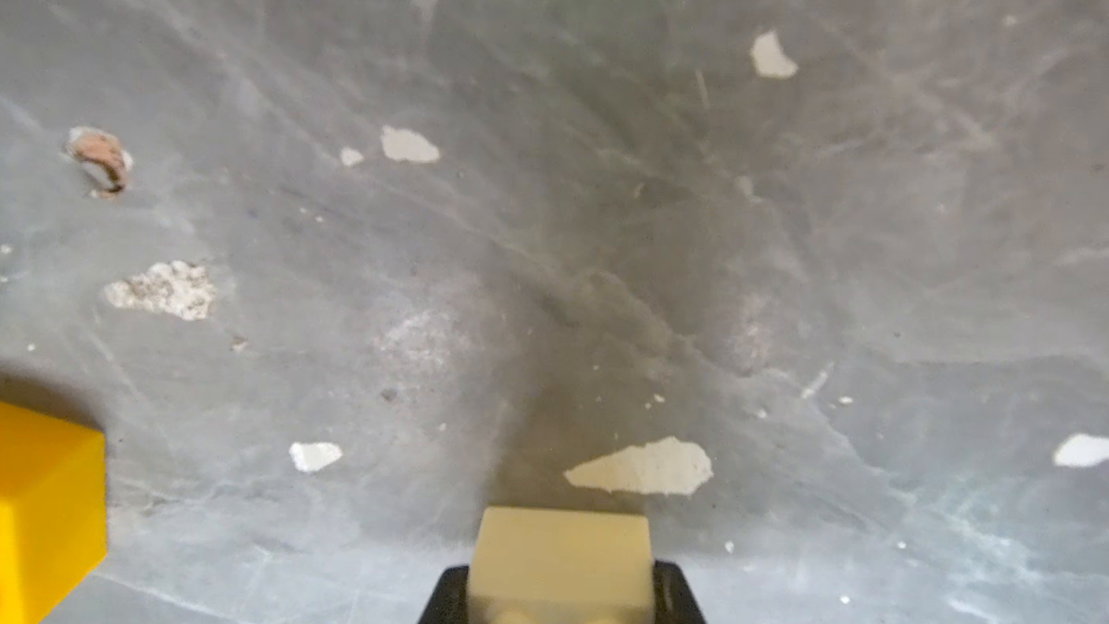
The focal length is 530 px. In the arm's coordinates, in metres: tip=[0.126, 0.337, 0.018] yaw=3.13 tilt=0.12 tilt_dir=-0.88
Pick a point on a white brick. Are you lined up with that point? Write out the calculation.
White brick: at (559, 549)
Where the gripper would land: (554, 595)
Error right in the image ≈ 0.001 m
Error up in the image ≈ 0.009 m
Image right, in the arm's axes = (cos(yaw), sin(yaw)) = (cos(3.13), sin(3.13)) = (-1.000, 0.012)
Image up, in the arm's axes = (-sin(yaw), cos(yaw)) = (-0.012, -1.000)
Move = error right × image right + error up × image up = 0.001 × (-1.000, 0.012) + 0.009 × (-0.012, -1.000) = (-0.001, -0.009) m
Target = tip + move = (0.126, 0.337) + (-0.001, -0.009) = (0.125, 0.328) m
Length of the move = √((-0.001)² + (-0.009)²) = 0.009 m
Lined up (within 0.02 m)? 0.009 < 0.02, so yes
